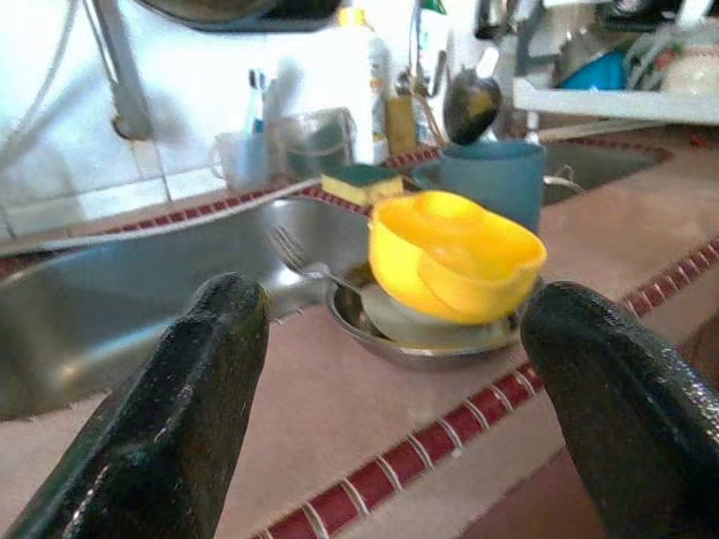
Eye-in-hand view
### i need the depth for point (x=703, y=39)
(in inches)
30.6 in

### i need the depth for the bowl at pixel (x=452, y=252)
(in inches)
13.0 in

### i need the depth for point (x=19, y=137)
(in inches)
21.4 in

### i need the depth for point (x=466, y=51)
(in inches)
36.2 in

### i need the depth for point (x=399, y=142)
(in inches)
33.2 in

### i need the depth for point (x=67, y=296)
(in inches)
21.3 in

